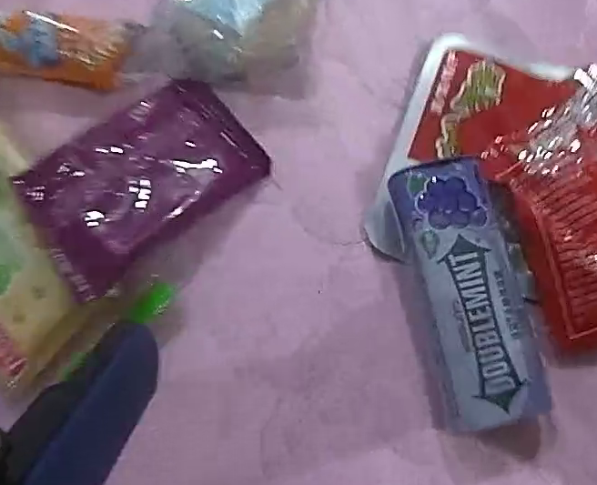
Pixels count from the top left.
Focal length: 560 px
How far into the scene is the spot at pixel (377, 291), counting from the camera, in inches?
6.5in
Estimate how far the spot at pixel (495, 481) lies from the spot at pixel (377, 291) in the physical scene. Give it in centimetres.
6.8cm
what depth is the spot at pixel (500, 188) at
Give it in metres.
0.162m
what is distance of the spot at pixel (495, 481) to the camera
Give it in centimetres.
14.4cm
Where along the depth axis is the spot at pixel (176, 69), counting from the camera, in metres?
0.180m
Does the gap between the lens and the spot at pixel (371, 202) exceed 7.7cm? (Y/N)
Y
